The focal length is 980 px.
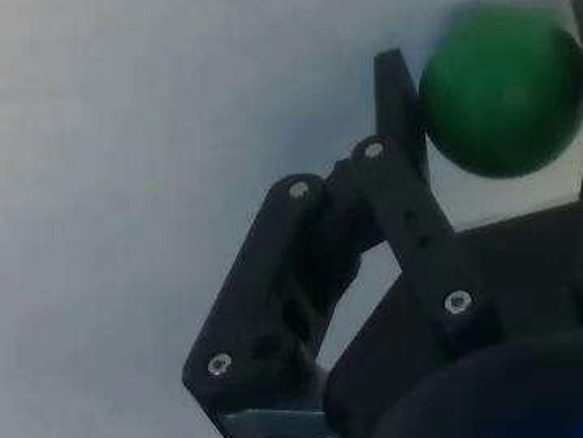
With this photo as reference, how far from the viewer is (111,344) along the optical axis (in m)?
0.381

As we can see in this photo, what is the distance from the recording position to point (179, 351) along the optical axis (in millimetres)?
380

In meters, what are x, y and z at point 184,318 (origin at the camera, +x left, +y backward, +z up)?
(0.039, -0.368, -0.037)

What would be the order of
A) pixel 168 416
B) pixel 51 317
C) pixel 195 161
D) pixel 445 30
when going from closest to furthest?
pixel 445 30 → pixel 195 161 → pixel 51 317 → pixel 168 416

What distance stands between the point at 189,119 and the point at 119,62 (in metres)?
0.027

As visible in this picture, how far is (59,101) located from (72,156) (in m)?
0.021

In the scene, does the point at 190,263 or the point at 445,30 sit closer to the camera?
the point at 445,30

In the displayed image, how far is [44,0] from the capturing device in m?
0.283

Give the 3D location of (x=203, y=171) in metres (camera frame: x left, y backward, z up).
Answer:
(0.028, -0.318, 0.015)

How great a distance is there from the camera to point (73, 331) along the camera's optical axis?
0.378 metres

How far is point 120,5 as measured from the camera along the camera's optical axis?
28.1 cm

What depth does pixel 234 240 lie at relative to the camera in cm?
33.8

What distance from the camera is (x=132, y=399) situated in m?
0.403

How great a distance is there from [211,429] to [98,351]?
61mm

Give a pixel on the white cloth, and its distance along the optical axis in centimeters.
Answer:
(103,122), 30.9 centimeters

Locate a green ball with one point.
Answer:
[505, 90]

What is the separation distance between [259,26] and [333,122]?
39mm

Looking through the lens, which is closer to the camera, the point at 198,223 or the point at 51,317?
the point at 198,223

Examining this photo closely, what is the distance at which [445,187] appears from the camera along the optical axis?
1.019 ft
